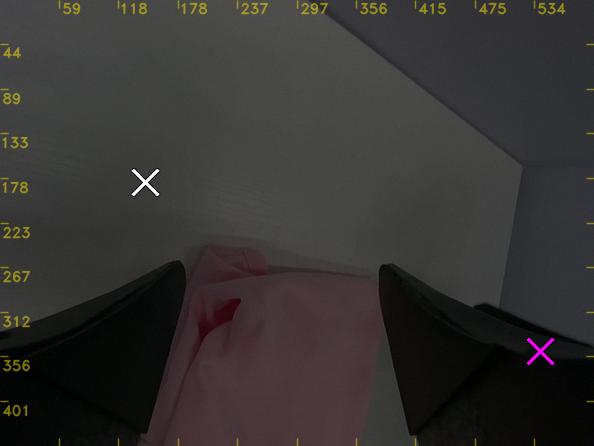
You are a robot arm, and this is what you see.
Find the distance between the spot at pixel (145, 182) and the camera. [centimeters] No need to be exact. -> 23
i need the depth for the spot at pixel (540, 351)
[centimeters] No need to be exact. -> 6
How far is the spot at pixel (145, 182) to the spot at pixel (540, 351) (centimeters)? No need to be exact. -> 23
